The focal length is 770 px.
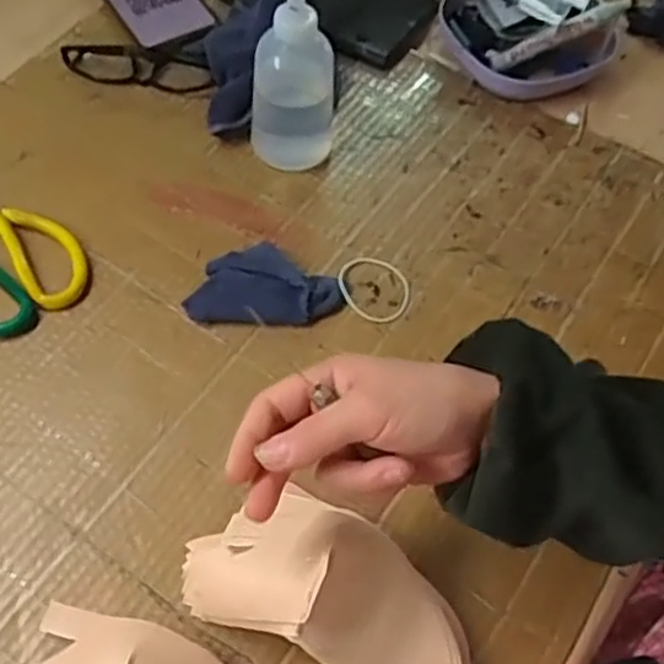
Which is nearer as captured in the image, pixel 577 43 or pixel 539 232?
pixel 539 232

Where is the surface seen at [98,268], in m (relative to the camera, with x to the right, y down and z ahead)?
(-0.174, -0.045, 0.572)

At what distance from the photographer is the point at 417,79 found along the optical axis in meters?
0.71

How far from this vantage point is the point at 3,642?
16.62 inches

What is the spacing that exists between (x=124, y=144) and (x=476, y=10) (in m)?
0.33

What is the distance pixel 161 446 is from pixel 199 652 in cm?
13.9

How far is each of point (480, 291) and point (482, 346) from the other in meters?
0.21

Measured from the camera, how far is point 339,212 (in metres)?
0.62

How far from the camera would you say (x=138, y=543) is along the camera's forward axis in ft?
1.52

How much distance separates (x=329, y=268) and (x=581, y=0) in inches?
12.53

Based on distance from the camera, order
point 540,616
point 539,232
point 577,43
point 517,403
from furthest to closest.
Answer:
1. point 577,43
2. point 539,232
3. point 540,616
4. point 517,403

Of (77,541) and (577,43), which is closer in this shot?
(77,541)

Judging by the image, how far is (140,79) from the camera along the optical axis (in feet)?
2.24

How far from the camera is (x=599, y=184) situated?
2.151 ft

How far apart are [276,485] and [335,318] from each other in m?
0.21

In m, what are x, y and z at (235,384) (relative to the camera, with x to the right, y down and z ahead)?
(-0.068, 0.038, 0.527)

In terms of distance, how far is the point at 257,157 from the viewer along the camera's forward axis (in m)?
0.64

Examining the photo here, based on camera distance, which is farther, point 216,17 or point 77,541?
point 216,17

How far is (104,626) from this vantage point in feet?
1.39

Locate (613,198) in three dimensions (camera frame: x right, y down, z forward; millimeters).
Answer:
(226, -104, 649)

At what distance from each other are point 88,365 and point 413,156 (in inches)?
12.50

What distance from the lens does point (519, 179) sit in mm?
653

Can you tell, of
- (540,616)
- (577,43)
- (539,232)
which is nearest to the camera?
(540,616)
